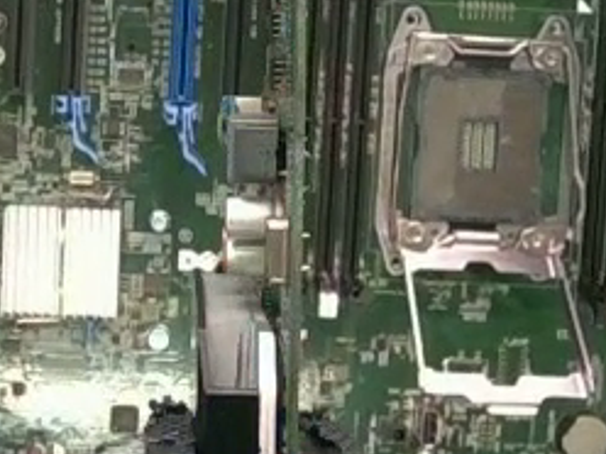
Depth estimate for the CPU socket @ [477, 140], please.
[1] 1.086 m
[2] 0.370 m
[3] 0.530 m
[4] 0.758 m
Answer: [2]
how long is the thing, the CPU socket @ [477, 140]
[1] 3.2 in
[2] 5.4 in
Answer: [2]
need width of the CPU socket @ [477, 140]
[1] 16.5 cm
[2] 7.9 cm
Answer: [2]
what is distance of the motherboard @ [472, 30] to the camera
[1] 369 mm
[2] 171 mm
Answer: [1]
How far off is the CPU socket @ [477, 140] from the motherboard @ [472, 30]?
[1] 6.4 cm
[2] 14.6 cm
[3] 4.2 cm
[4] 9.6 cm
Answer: [3]
